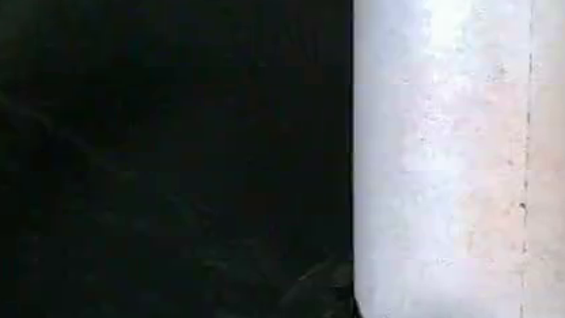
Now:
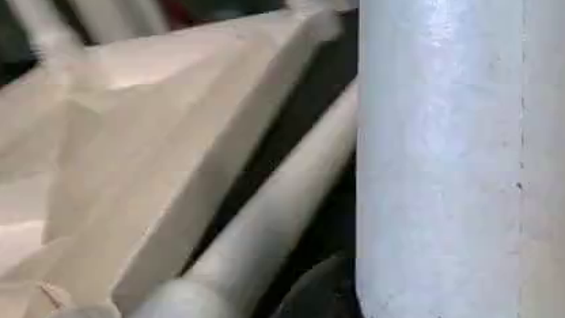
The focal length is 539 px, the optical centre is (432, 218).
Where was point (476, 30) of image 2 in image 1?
moved
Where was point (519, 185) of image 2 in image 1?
moved
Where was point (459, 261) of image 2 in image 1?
moved
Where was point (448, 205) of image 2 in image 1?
moved
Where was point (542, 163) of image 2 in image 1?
moved
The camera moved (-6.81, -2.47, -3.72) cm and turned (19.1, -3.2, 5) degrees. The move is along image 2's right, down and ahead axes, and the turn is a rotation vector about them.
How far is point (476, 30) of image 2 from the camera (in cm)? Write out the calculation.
Same point in image 1: it moved, so can't triangulate
Depth: about 7.4 cm
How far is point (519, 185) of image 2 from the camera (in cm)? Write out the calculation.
Same point in image 1: it moved, so can't triangulate
Depth: about 7.5 cm
